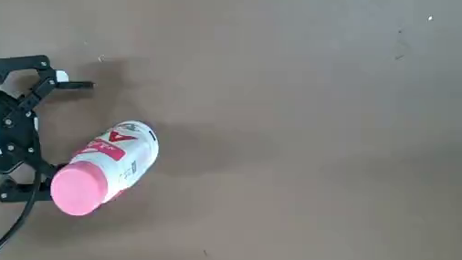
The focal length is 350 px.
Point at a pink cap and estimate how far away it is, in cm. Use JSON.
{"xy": [78, 186], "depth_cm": 25.6}
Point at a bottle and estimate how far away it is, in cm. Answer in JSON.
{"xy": [113, 161], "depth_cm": 29.1}
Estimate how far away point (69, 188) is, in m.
0.257
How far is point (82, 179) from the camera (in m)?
0.256
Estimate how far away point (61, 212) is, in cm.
48.9
